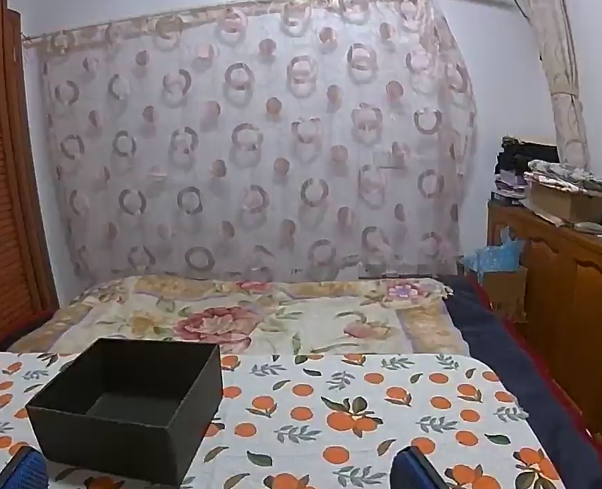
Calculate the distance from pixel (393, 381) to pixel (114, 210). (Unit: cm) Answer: It's about 212.6 cm.
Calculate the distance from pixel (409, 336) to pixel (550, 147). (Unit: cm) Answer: It's about 149.7 cm.
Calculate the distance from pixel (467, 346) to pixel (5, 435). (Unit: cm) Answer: It's about 105.9 cm.
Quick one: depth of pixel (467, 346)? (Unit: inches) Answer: Approximately 41.6 in.
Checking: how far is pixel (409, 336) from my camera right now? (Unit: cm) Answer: It's 113.5 cm away.
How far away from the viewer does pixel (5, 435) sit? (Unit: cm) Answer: Looks like 29.5 cm.
